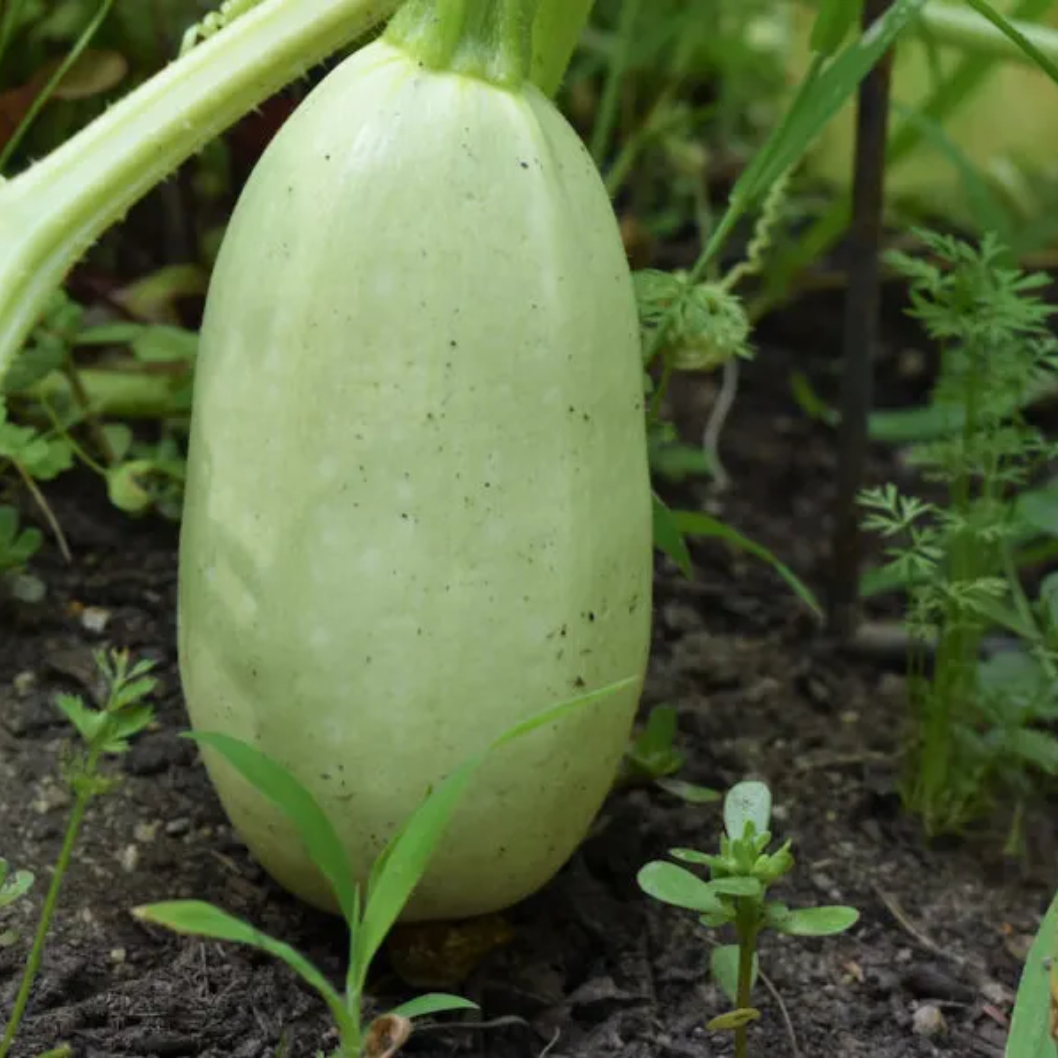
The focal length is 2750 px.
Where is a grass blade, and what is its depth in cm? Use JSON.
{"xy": [429, 835], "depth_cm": 59.1}
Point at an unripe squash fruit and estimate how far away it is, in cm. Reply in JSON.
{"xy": [419, 482], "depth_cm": 64.2}
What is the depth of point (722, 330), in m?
0.714
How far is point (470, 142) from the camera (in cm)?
63.7
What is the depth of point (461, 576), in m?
0.646
